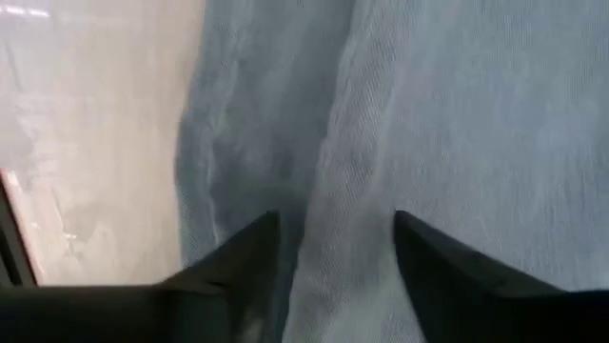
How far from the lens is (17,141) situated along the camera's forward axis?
6.13 inches

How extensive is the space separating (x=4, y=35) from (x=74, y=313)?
0.548ft

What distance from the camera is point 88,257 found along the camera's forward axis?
188mm

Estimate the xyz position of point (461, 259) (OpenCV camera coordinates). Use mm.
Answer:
(38, 21, 75)

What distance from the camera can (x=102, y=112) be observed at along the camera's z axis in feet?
0.501

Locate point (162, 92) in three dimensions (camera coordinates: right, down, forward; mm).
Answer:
(-70, -39, 149)

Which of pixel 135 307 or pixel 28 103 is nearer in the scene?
pixel 135 307

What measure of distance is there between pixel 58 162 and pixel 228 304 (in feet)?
0.495

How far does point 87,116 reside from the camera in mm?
154

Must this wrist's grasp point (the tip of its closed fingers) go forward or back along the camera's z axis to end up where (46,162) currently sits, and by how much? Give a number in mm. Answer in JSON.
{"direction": "forward", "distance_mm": 53}

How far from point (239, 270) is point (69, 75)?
139mm

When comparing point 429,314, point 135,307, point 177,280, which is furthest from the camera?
point 429,314

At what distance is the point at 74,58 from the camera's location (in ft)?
0.467

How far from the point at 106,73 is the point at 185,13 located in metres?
0.050

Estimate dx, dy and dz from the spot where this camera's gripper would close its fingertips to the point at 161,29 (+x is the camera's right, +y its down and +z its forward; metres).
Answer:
(-0.075, -0.083, 0.028)

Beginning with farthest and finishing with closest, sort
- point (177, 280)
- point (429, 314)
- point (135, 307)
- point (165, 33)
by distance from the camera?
point (165, 33) → point (429, 314) → point (177, 280) → point (135, 307)

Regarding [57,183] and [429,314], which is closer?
[429,314]

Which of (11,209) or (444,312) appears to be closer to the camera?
(444,312)

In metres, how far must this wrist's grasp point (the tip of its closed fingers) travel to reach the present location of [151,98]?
0.110

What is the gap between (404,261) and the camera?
10.7cm

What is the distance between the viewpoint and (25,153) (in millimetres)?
159

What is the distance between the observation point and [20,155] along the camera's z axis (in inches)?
6.26

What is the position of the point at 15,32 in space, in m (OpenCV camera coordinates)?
(-0.130, -0.063, 0.137)

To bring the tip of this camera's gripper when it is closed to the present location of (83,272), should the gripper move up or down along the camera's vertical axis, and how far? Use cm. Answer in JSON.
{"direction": "down", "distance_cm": 4.4}

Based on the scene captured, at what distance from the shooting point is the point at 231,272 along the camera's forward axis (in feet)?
0.232

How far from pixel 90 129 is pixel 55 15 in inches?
2.04
